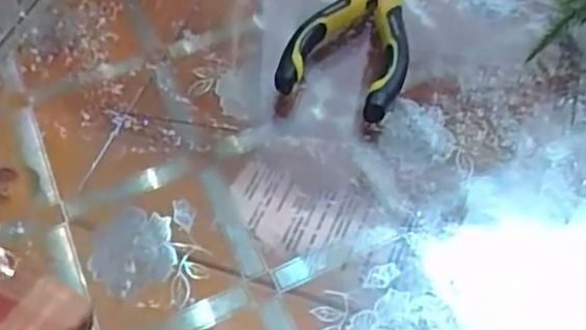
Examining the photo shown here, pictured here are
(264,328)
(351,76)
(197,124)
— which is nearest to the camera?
(264,328)

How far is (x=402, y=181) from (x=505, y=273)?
0.068 m

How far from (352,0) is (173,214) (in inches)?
6.74

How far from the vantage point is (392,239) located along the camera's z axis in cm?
33.9

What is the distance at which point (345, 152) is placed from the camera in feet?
1.201

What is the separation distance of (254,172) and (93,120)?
3.60 inches

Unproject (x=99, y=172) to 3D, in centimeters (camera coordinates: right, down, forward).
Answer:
(-10.0, 0.4, 34.8)

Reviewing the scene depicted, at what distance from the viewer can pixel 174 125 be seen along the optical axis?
1.201 feet

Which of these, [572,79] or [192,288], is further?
[572,79]

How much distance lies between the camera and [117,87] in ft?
1.253

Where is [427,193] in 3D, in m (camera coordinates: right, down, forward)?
(0.068, 0.015, 0.353)

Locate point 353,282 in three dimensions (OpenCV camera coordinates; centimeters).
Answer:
(2.9, 5.6, 32.5)

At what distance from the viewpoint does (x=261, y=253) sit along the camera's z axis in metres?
0.331

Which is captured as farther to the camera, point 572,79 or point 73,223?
point 572,79

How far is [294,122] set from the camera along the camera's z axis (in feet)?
1.241

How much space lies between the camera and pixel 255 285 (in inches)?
12.64

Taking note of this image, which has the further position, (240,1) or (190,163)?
(240,1)

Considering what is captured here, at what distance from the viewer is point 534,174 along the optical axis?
0.365 meters

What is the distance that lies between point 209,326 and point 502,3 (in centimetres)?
28.4

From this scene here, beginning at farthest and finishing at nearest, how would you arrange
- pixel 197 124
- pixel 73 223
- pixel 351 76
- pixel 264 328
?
1. pixel 351 76
2. pixel 197 124
3. pixel 73 223
4. pixel 264 328

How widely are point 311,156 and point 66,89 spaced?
0.142 meters

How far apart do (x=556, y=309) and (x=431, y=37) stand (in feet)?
0.631

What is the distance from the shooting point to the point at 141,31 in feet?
1.347
